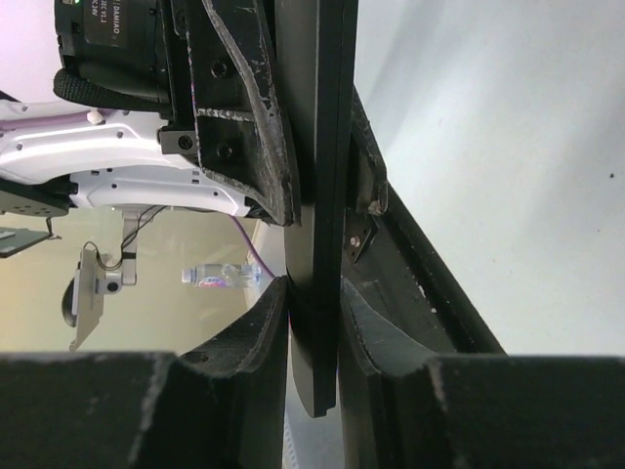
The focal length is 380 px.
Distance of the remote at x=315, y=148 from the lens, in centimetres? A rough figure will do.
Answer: around 9 centimetres
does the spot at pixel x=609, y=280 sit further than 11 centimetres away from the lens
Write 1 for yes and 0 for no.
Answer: 1
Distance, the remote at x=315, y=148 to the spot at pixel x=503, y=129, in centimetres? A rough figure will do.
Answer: around 28 centimetres
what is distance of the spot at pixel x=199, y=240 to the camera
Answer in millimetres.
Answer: around 1178 millimetres
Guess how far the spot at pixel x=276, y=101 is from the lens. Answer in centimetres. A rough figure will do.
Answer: around 10 centimetres
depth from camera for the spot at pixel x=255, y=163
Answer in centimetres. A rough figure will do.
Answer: around 13 centimetres
